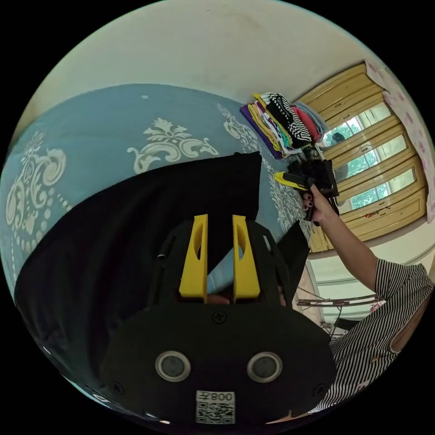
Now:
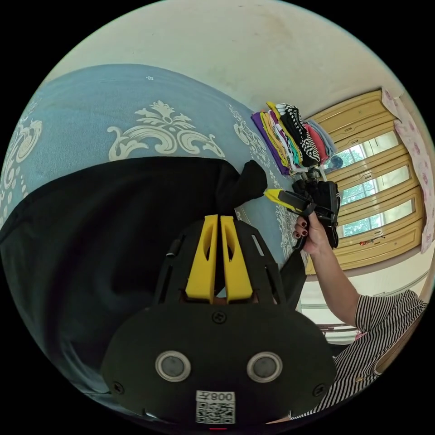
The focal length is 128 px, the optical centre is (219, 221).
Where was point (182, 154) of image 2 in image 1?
[185, 160]
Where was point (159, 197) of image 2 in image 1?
[176, 193]
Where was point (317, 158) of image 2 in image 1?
[307, 138]
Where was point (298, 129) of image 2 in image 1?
[284, 115]
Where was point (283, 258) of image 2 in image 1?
[281, 232]
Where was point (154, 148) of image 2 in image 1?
[164, 159]
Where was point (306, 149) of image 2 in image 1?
[294, 133]
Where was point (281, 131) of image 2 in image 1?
[269, 119]
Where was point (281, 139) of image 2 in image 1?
[270, 126]
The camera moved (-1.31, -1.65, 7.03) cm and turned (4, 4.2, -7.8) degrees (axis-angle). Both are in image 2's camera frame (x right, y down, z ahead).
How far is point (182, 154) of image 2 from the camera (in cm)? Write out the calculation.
Same point in image 1: (185, 160)
Lens distortion: too large to triangulate
Depth ≈ 18.1 cm
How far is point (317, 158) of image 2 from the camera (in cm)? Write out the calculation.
Same point in image 1: (307, 138)
Lens distortion: too large to triangulate
Depth ≈ 45.3 cm
